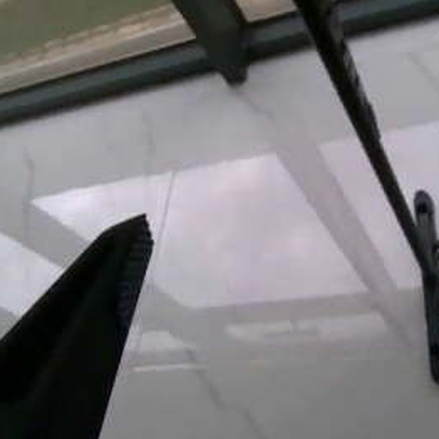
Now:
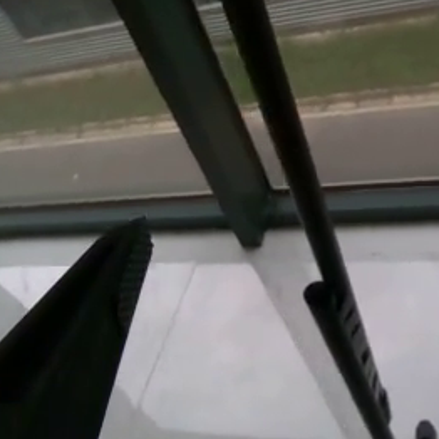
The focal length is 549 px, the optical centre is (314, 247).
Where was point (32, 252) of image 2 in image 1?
[25, 134]
